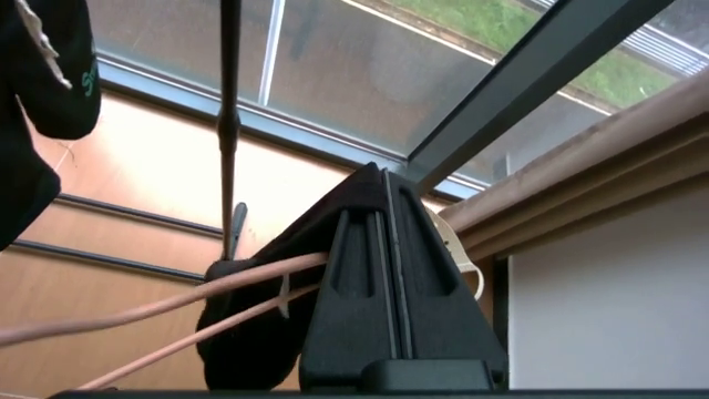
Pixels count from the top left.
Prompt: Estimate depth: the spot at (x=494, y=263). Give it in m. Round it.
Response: Maybe 1.2 m.

